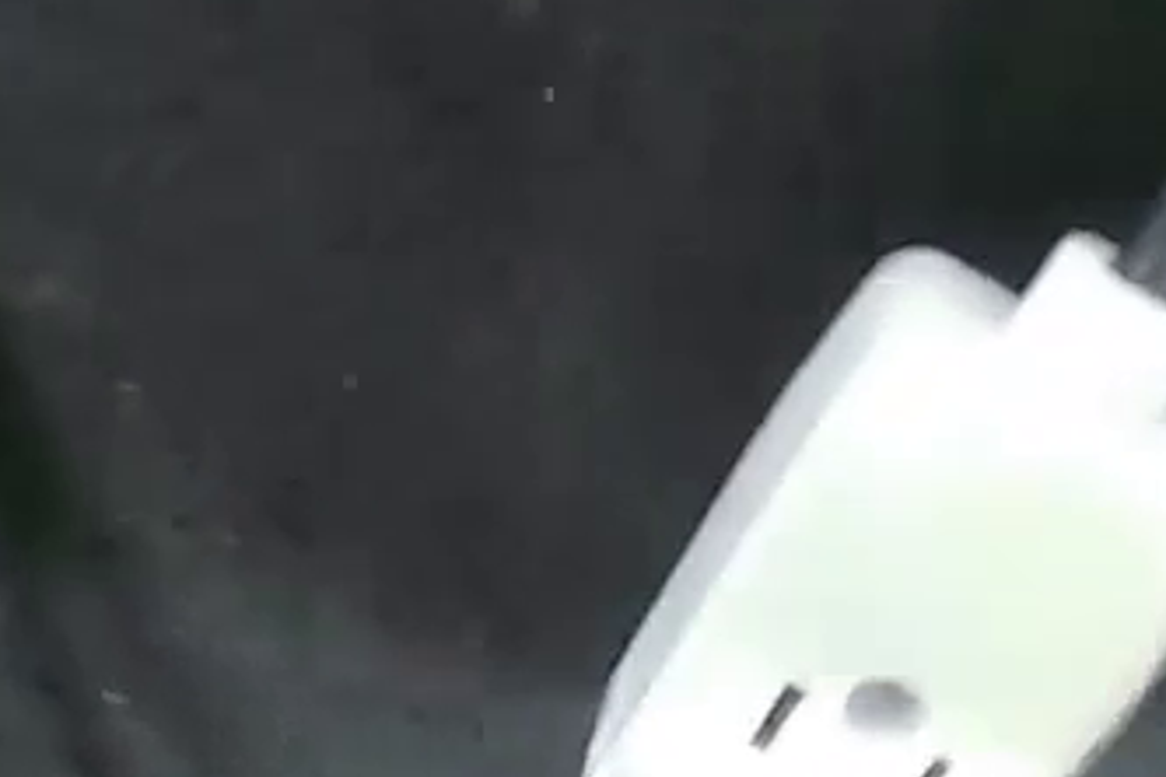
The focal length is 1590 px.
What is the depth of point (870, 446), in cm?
10.5
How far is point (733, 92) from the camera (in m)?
0.114
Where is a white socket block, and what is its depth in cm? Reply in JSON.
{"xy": [968, 533], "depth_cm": 10.7}
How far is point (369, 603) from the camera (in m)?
0.131
